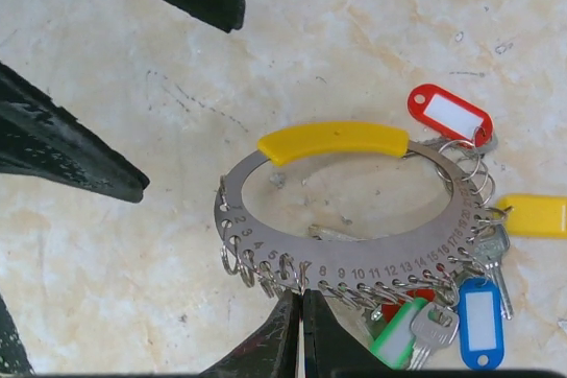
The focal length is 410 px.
If the gripper were directly over the yellow-tagged key at column 558, row 217 but should be over the red tag at column 435, row 105, which way should it shift to correct the error, right or left?
A) right
B) left
B) left

Would pushing the red tag at column 435, row 105 to the left, as seen from the camera, move it toward the yellow-tagged key at column 558, row 217?
A) yes
B) no
B) no

